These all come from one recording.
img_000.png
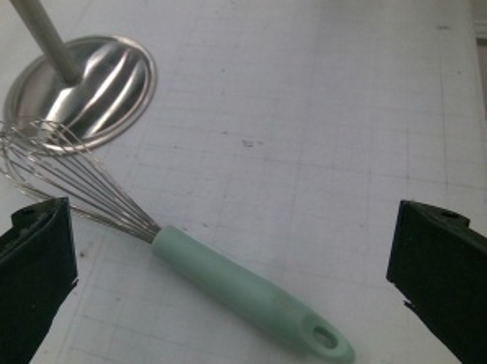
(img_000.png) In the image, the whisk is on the left.
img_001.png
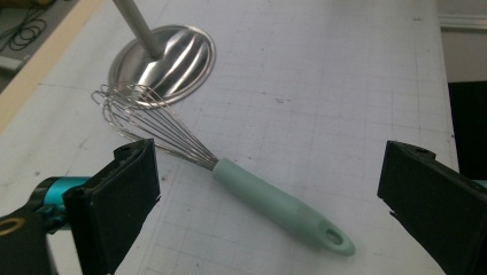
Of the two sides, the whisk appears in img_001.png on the left.
